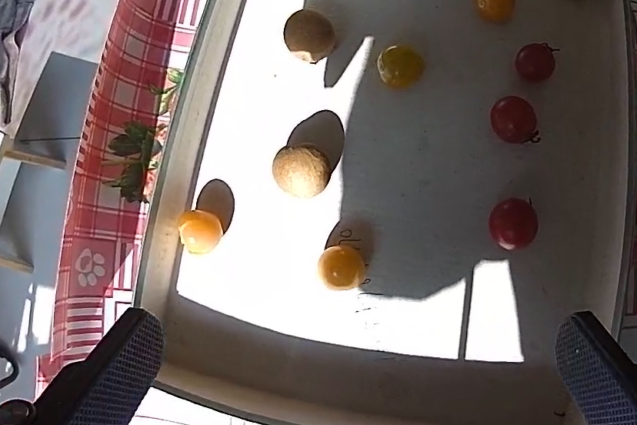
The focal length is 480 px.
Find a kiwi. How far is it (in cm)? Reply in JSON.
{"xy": [307, 31], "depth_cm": 22.0}
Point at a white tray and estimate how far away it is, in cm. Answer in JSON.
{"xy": [435, 357], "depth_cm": 20.5}
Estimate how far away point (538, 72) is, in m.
0.216
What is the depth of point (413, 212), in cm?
21.9
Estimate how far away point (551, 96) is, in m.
0.226
